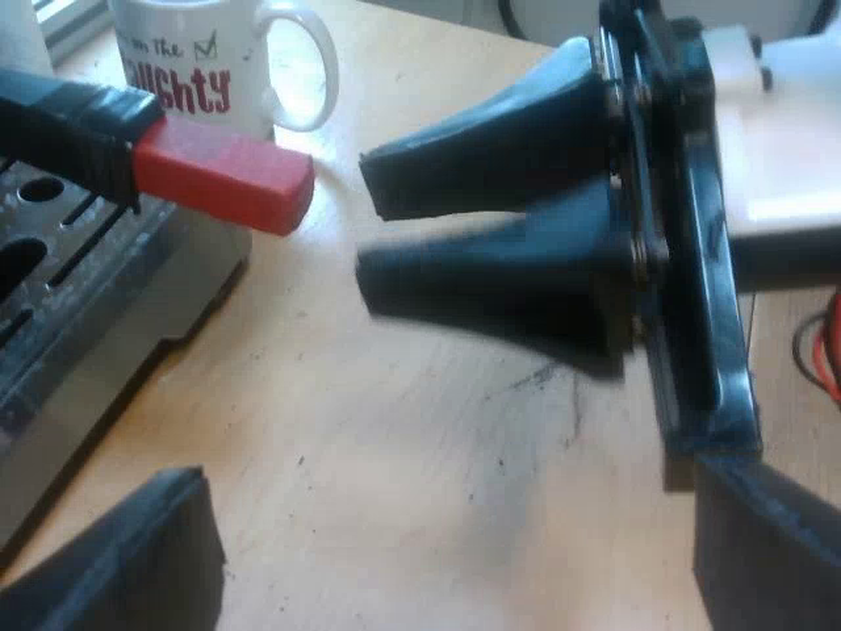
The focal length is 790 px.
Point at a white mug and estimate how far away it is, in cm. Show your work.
Pixel: (197, 53)
Endpoints: (124, 69), (337, 69)
Span in the image = 337 - 124 = 213 px
True span: about 11.3 cm
Distance = focal length * true span / span in the image = 790 * 11.3 / 213 = 41.9 cm
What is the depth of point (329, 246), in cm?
42.5
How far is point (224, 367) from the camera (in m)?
0.365
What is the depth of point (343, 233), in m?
0.433
